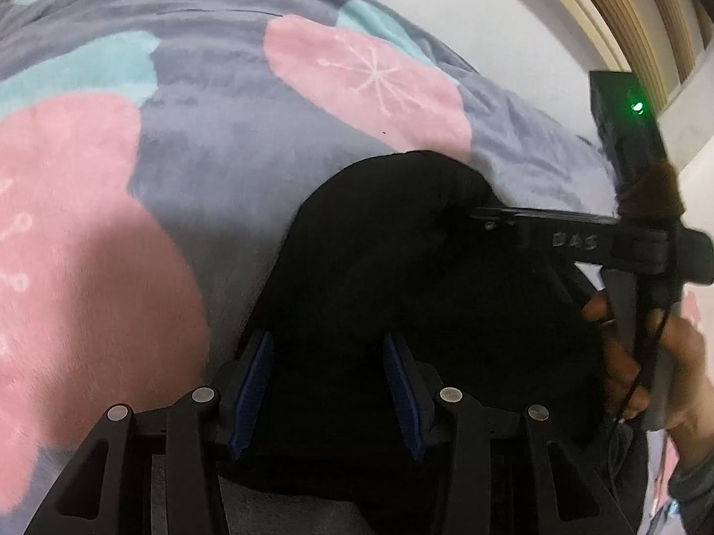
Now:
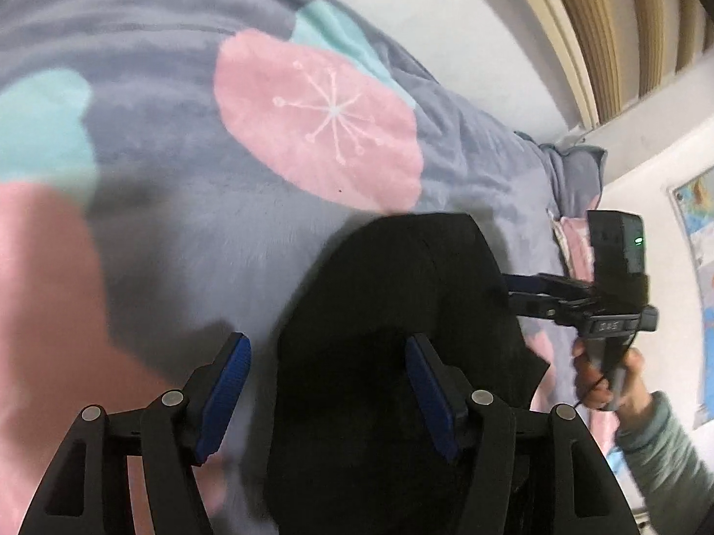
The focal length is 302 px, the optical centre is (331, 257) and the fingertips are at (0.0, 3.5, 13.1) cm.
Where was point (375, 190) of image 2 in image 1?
[423, 142]
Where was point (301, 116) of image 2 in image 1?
[344, 74]
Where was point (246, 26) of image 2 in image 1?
[293, 13]
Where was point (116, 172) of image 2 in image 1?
[173, 88]
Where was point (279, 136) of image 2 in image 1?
[322, 83]
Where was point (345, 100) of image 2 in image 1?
[387, 67]
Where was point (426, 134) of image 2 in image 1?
[474, 109]
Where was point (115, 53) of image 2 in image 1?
[180, 21]
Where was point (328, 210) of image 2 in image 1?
[368, 141]
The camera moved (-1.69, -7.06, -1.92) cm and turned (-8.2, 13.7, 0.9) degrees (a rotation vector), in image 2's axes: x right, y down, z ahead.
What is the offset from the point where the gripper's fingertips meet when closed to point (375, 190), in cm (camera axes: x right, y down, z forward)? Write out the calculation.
Same point in image 1: (423, 142)
Lens distortion: too large to triangulate
Depth by eye: about 23.2 cm
Right of the camera: about 3.5 cm
Down from the camera: about -5.3 cm
From the fingertips = (right, down, depth) - fingertips = (3.5, -5.3, 23.2) - (0.0, 3.5, 13.1) = (3.5, -8.8, 10.1) cm
Between the fingers? no
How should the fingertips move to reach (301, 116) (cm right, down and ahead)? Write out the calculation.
Same point in image 1: (344, 74)
Lens distortion: too large to triangulate
Depth by eye: about 19.5 cm
Right of the camera: about -2.1 cm
Down from the camera: about -10.0 cm
From the fingertips = (right, down, depth) - fingertips = (-2.1, -10.0, 19.5) - (0.0, 3.5, 13.1) = (-2.1, -13.5, 6.4) cm
Between the fingers? no
